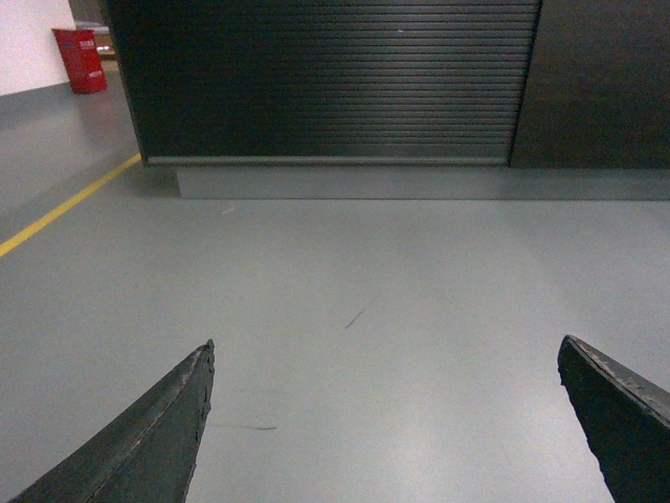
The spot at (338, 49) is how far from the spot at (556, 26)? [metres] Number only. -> 0.66
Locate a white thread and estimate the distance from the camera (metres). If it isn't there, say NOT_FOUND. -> NOT_FOUND
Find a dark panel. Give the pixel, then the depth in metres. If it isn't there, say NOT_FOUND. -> (597, 83), 1.33 metres
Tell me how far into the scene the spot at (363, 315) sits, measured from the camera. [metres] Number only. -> 1.03
